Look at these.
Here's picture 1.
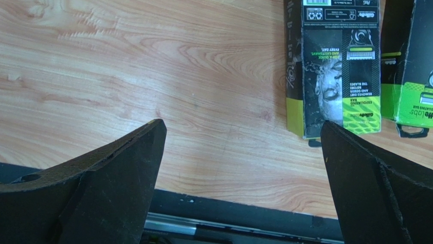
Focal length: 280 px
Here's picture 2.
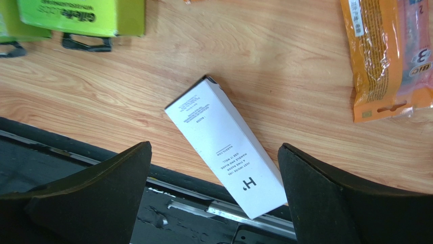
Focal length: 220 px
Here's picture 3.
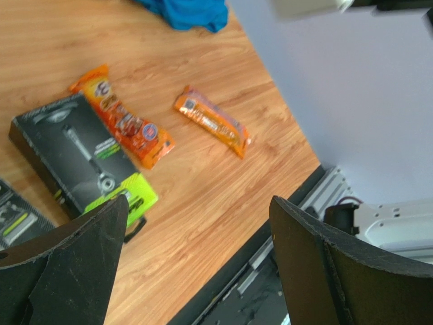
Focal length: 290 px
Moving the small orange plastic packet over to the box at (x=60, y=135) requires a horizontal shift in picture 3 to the left.
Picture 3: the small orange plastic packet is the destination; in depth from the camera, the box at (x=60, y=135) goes farther
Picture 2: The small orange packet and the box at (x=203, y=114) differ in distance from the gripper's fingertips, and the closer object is the box.
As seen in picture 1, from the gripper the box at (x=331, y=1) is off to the right.
